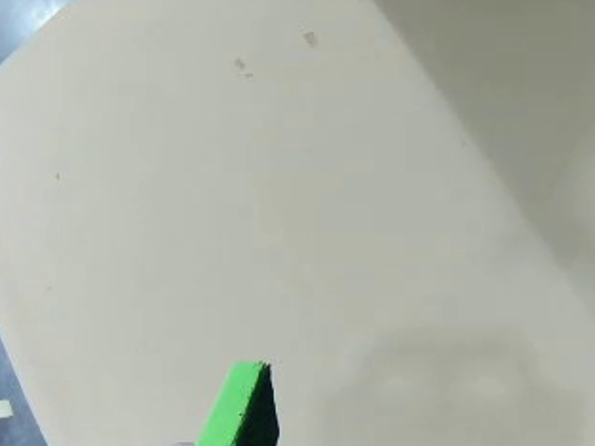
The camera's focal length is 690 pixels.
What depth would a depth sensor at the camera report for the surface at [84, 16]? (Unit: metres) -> Looks like 0.574 m.
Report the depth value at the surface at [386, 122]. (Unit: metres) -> The surface at [386, 122] sits about 0.458 m away.
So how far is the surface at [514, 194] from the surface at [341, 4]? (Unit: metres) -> Looks like 0.186 m.
